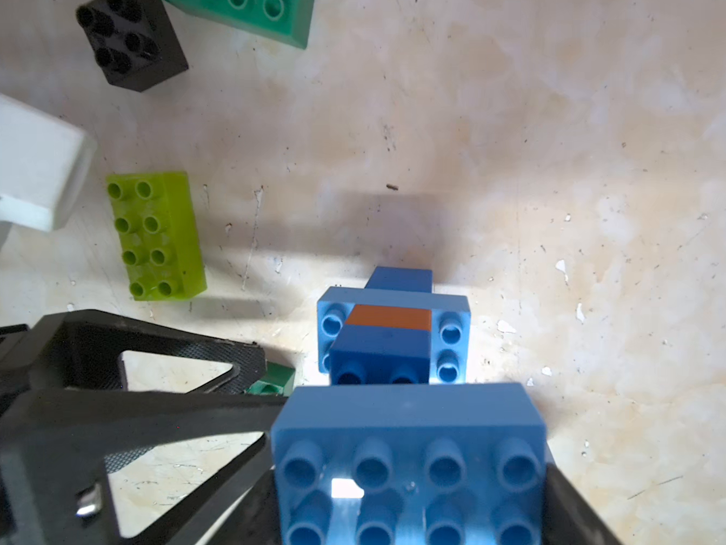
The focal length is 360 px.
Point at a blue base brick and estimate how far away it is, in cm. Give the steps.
Location: (440, 451)
Opposite edges: (275, 471), (544, 469)
Span in the image = sqrt((544 - 275)^2 + (471 - 469)^2) = 269 px
True span ≈ 5.9 cm
Depth = focal length * true span / span in the image = 360 * 5.9 / 269 = 7.9 cm
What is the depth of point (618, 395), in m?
0.212
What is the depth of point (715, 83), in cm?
16.9
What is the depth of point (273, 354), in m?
0.225
